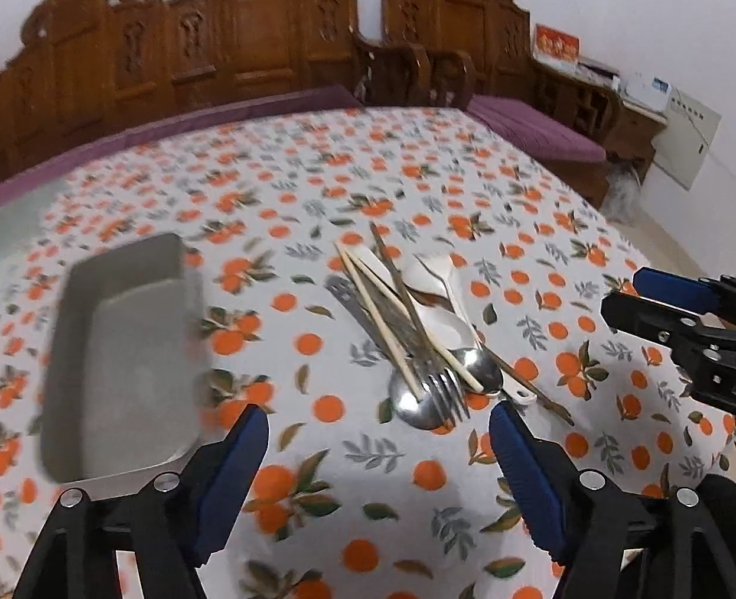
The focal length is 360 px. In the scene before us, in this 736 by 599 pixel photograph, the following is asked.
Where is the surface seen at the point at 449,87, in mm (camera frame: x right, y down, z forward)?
(214, -577, 848)

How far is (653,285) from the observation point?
172 millimetres

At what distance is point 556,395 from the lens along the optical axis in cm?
25.0

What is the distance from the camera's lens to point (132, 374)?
9.39 inches

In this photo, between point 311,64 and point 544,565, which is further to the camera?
point 311,64

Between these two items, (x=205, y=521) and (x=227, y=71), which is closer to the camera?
(x=205, y=521)

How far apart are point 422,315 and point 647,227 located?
1.804m

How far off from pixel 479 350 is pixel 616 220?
1716mm

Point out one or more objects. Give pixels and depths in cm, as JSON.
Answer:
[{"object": "empty grey metal tray", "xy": [127, 355], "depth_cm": 25.0}, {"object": "orange-print tablecloth", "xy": [322, 503], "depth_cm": 19.2}, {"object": "fork", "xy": [449, 385], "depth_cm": 25.2}]

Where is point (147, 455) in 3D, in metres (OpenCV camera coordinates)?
(-0.151, 0.104, 0.198)

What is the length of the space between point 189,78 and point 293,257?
3.637 ft

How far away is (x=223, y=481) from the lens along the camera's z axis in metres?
0.076

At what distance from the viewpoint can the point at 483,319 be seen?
0.302m

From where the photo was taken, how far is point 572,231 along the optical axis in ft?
1.371

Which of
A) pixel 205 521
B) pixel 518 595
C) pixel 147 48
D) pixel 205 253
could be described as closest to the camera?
pixel 205 521

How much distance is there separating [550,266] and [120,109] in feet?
4.499

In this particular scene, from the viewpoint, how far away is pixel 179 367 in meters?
0.248

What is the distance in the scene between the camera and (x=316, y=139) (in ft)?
1.812
